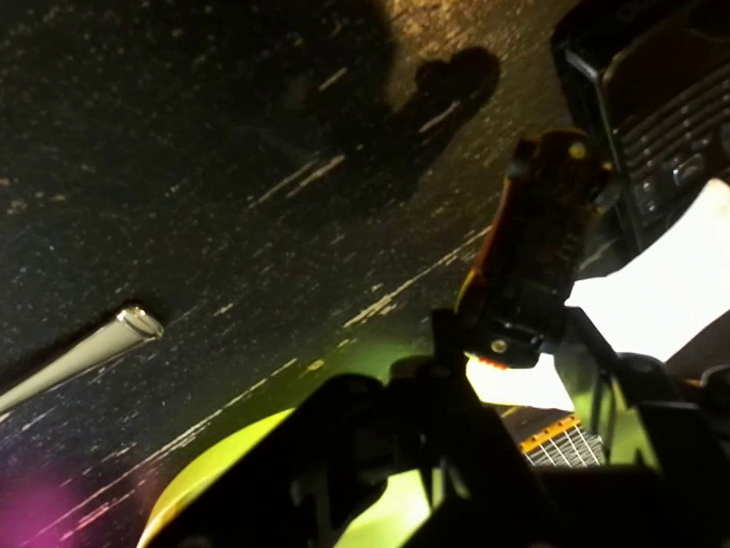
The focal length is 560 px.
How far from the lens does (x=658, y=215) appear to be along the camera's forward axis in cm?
22.6

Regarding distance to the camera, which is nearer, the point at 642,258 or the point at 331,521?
the point at 331,521

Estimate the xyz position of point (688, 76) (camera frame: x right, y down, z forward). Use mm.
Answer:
(108, -66, 178)

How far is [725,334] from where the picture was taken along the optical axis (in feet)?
1.17

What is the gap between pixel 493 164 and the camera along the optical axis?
0.659 ft

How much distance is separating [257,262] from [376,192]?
4.8 cm

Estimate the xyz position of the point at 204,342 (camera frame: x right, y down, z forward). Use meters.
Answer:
(-0.060, 0.026, 0.214)

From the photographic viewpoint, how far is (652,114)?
184 millimetres

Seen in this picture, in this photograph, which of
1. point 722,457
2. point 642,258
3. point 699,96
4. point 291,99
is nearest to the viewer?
point 722,457

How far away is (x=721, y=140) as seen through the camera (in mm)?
206

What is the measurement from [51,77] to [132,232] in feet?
0.16

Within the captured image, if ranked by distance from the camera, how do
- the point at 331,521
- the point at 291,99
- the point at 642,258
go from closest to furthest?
the point at 331,521 → the point at 291,99 → the point at 642,258

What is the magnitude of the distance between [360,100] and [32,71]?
8.2 cm

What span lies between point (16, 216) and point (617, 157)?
0.19 metres

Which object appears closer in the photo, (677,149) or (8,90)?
(8,90)

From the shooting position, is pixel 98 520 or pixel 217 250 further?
pixel 98 520

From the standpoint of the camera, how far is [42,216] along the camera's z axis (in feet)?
0.54

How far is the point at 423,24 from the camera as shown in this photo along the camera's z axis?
0.520 feet

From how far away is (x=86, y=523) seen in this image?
0.27 meters

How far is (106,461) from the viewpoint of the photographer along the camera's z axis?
0.24m

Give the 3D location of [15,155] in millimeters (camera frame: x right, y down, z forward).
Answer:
(-89, -30, 150)

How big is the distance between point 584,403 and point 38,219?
0.514 feet
